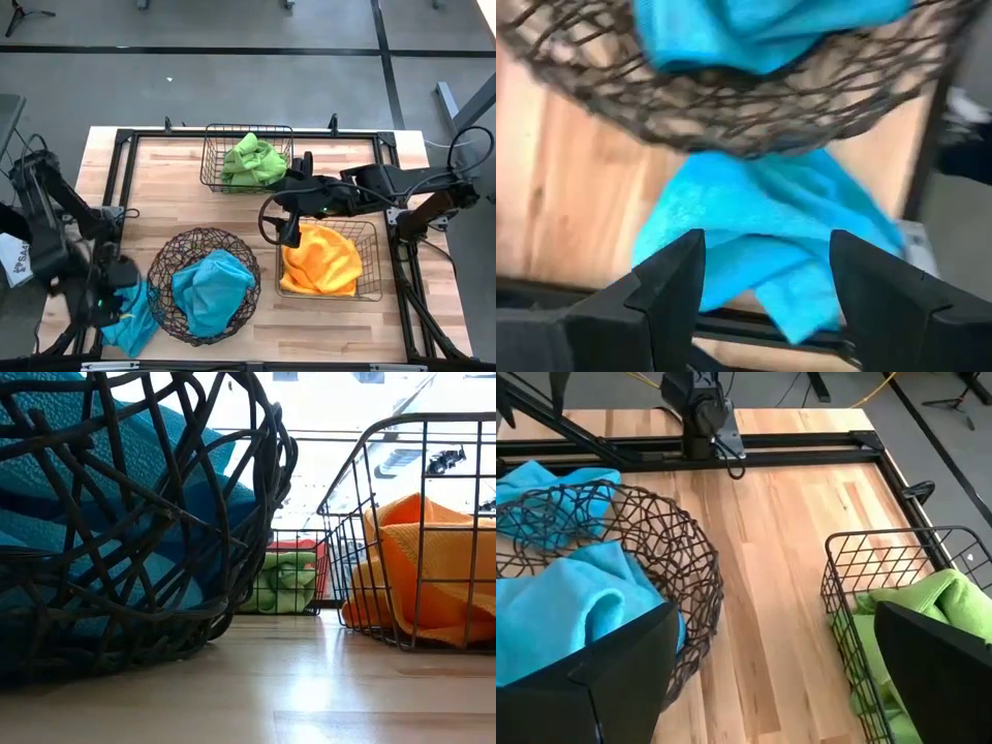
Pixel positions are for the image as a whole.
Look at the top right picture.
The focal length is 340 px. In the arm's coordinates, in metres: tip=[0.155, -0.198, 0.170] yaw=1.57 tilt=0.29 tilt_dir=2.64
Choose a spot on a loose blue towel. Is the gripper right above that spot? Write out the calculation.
Loose blue towel: at (760, 223)
Going straight down, the gripper lands at: (730, 198)
Offset right in the picture ≈ 0.021 m
Offset up in the picture ≈ -0.018 m
Picture right, in the arm's axes = (cos(yaw), sin(yaw)) = (cos(1.57), sin(1.57)) = (0.001, 1.000)
Picture up, in the arm's axes = (-sin(yaw), cos(yaw)) = (-1.000, 0.001)
Move = offset right · picture right + offset up · picture up = 0.021 · (0.001, 1.000) + (-0.018) · (-1.000, 0.001) = (0.018, 0.021) m
Goal = tip + move = (0.155, -0.198) + (0.018, 0.021) = (0.173, -0.177) m
Distance to move = √(0.018² + 0.021²) = 0.028 m
Lined up (within 0.02 m)? 0.028 ≥ 0.02, so no
